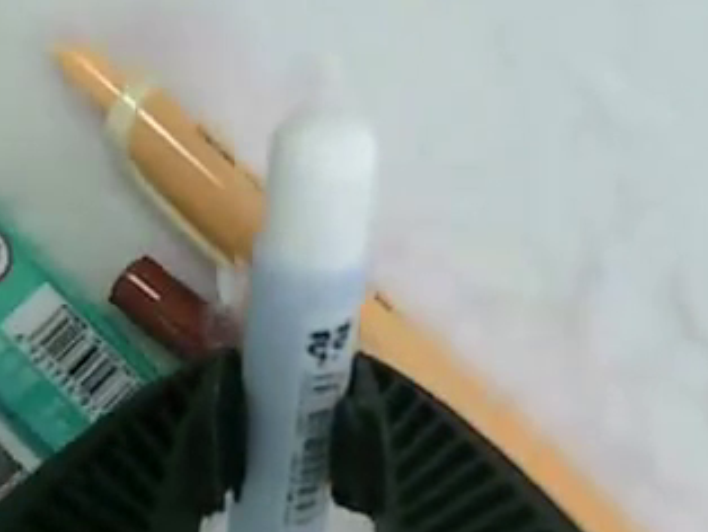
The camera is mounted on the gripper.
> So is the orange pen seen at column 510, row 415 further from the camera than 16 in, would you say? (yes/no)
no
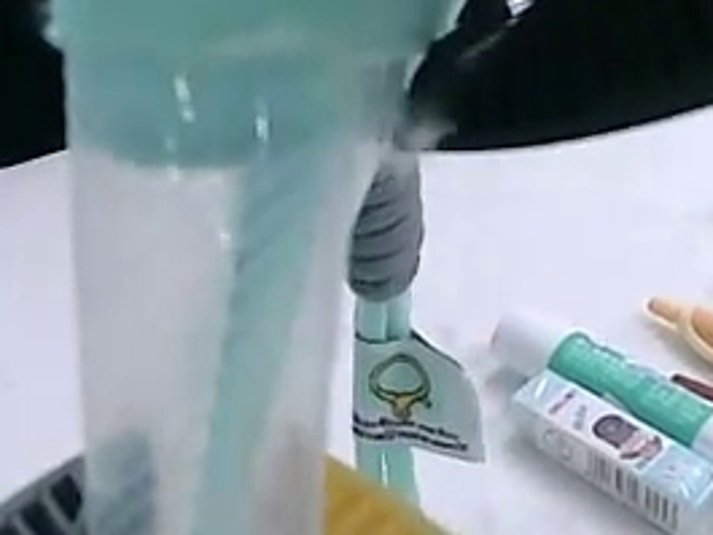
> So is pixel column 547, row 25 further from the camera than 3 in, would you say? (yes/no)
yes
